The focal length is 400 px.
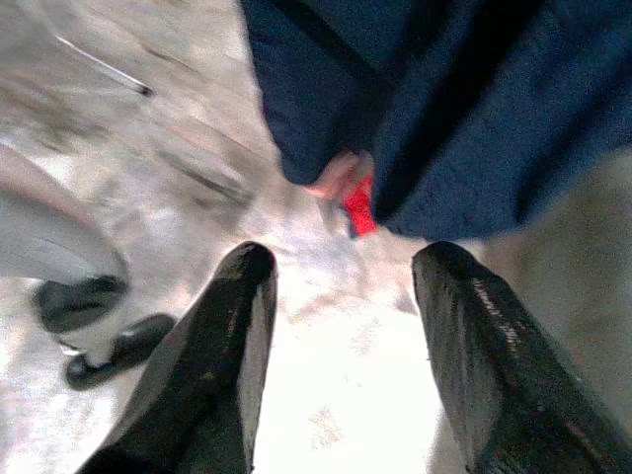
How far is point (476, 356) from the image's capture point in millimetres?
64

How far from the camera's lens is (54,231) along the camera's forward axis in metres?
0.29

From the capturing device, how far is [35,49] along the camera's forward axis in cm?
93.0

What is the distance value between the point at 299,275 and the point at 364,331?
164mm

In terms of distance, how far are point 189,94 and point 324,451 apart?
828 mm

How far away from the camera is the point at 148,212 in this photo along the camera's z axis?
0.80 m

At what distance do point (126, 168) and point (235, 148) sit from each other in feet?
0.77

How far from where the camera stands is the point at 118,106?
0.91m

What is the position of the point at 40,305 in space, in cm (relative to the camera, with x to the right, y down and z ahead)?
(-25.7, 6.6, 37.0)

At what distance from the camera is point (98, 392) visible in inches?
25.41

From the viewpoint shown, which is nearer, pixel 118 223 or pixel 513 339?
pixel 513 339

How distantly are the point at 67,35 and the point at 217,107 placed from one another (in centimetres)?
42.0

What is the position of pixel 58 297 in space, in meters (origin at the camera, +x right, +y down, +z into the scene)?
(-0.234, 0.057, 0.361)

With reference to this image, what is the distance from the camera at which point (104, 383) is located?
0.64 meters

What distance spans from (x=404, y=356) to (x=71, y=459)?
1.850 ft

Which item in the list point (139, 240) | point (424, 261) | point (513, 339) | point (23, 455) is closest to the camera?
point (513, 339)

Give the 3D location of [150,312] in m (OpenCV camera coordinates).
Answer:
(-0.291, 0.137, 0.701)

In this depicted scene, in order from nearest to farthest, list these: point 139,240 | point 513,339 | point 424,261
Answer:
point 513,339 < point 424,261 < point 139,240

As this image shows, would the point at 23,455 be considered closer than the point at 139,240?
Yes

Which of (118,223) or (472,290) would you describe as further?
(118,223)

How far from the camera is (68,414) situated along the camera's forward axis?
62.2 centimetres

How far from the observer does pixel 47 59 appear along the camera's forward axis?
0.92 metres

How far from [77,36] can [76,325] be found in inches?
35.89
